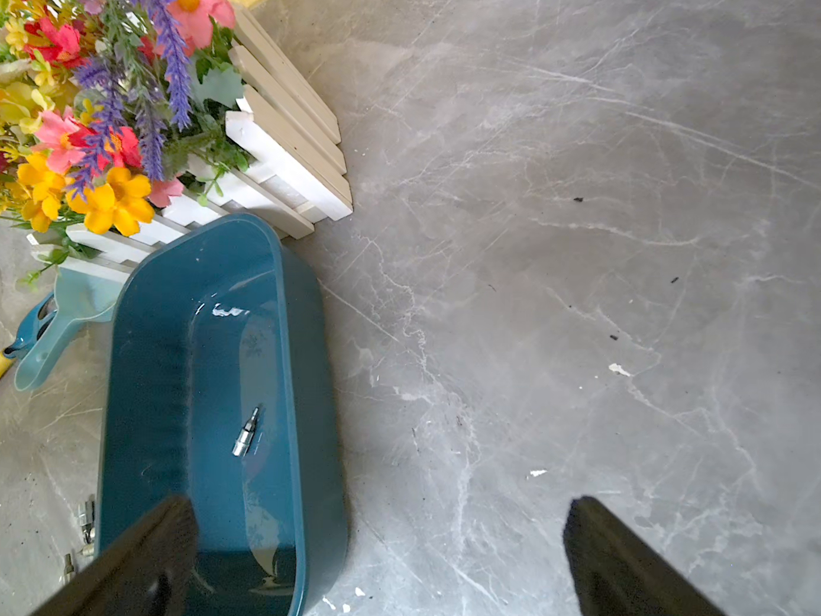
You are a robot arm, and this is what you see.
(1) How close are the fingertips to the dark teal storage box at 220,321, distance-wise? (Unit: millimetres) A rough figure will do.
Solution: 285 mm
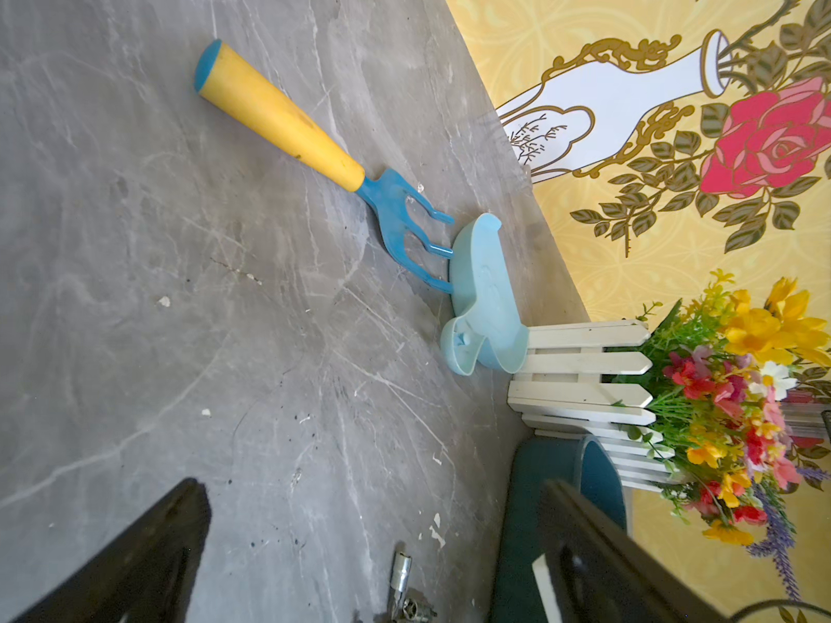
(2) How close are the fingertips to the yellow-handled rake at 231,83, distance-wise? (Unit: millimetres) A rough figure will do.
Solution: 175 mm
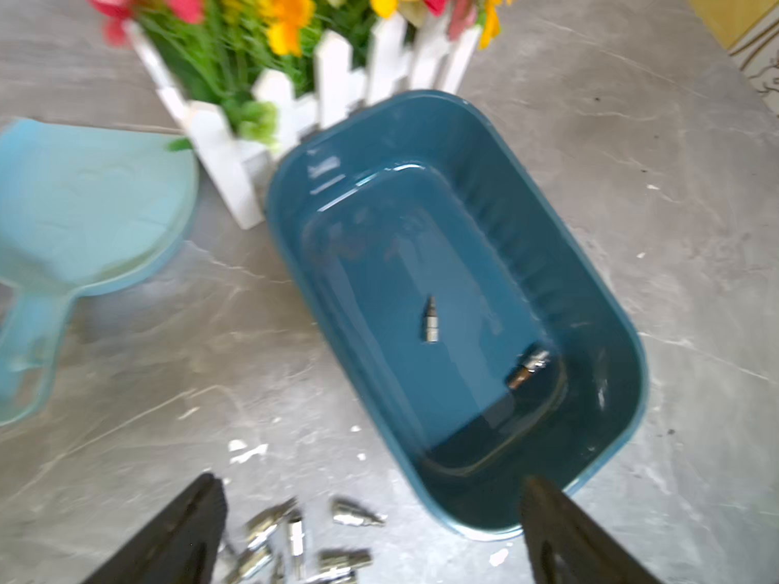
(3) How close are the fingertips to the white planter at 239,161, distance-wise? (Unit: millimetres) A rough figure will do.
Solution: 176 mm
